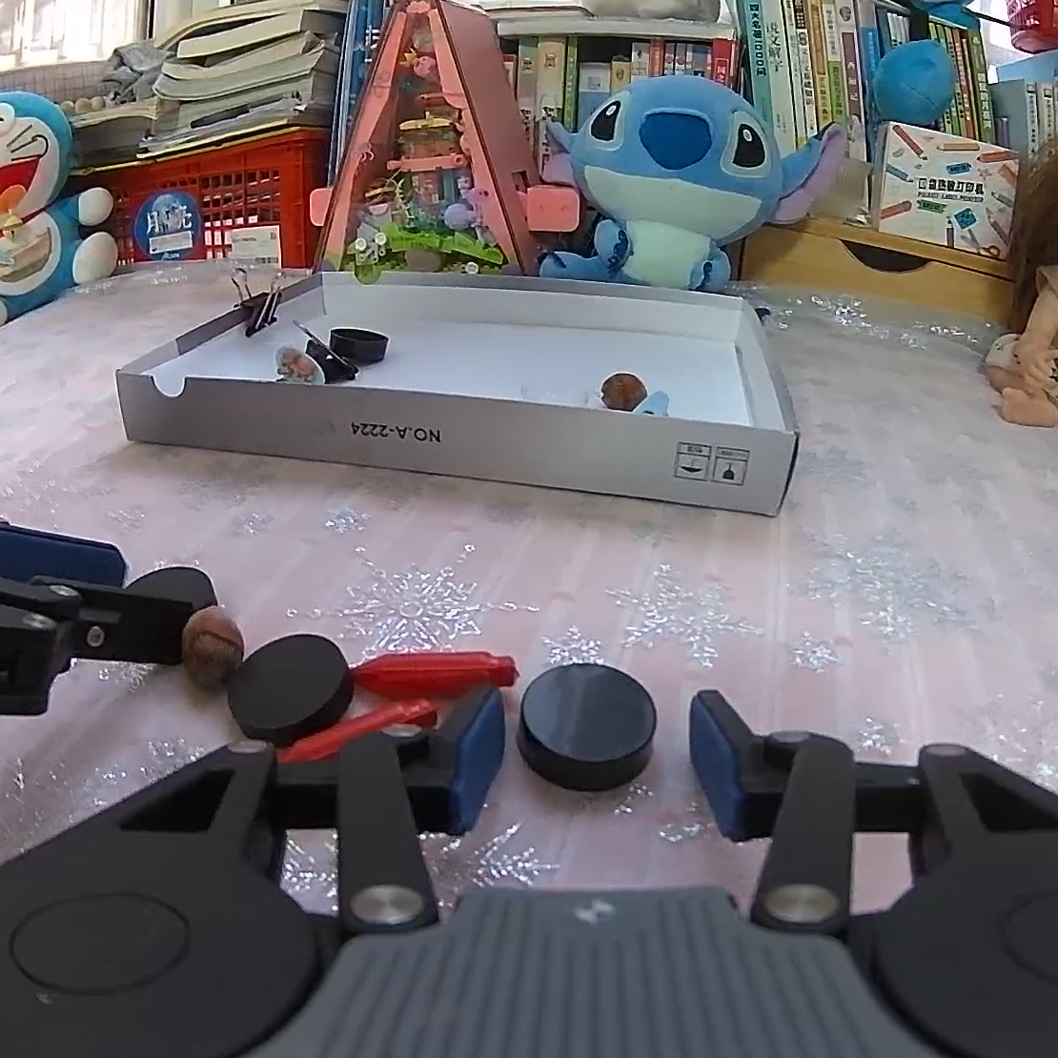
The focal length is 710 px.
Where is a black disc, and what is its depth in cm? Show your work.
Pixel: (586, 721)
Endpoints: (520, 720), (652, 734)
Apparent size = sqrt((652 - 520)^2 + (734 - 720)^2) = 133 px
Actual size ≈ 3.0 cm
Depth = focal length * actual size / apparent size = 710 * 3.0 / 133 = 16.0 cm
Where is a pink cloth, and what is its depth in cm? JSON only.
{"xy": [1047, 600], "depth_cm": 23.6}
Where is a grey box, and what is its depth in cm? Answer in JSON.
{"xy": [417, 406], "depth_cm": 26.2}
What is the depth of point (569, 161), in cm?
49.1
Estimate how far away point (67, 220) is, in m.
0.53
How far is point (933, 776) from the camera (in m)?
0.08
